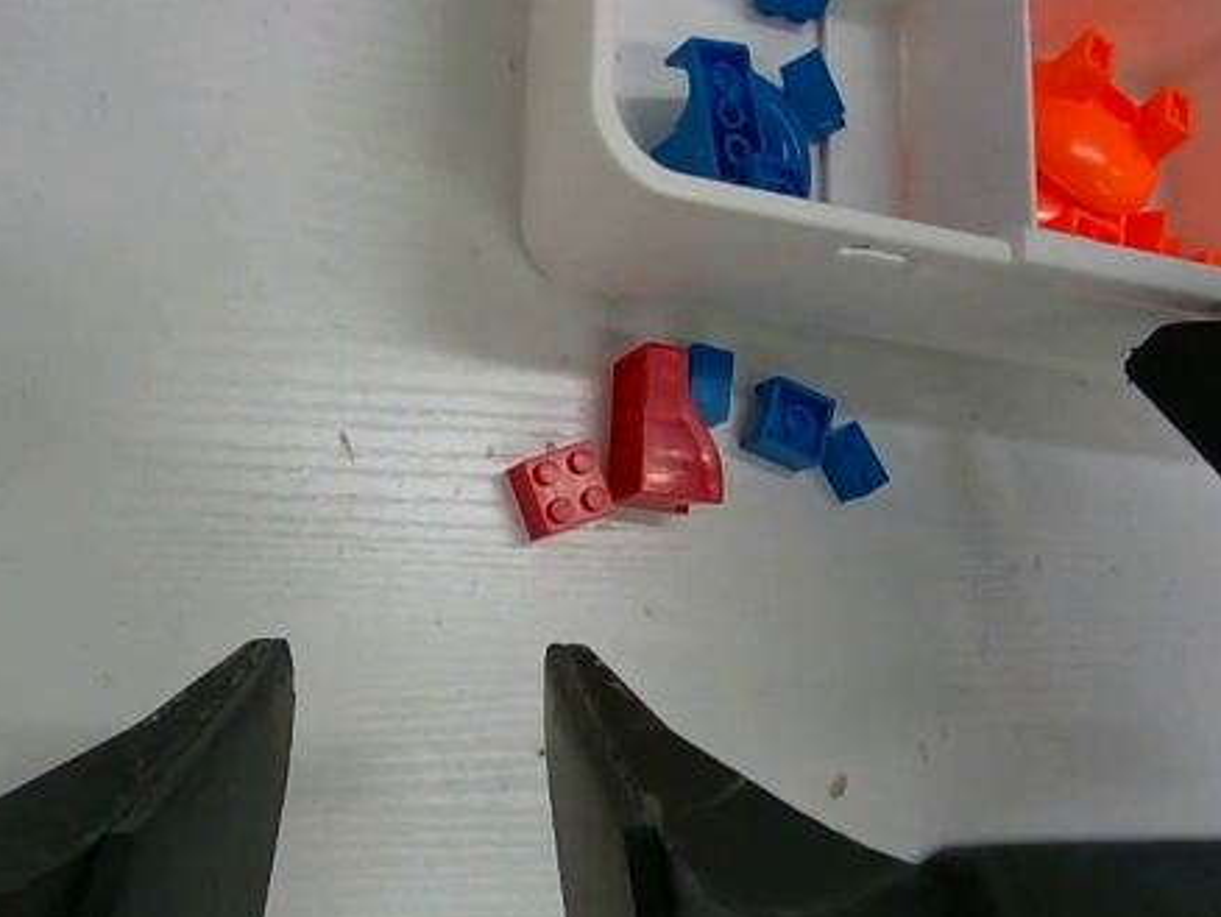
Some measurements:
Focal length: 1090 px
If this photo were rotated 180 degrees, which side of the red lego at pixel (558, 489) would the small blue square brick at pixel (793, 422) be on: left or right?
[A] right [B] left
B
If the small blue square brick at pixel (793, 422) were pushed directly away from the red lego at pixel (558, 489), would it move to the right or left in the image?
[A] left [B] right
B
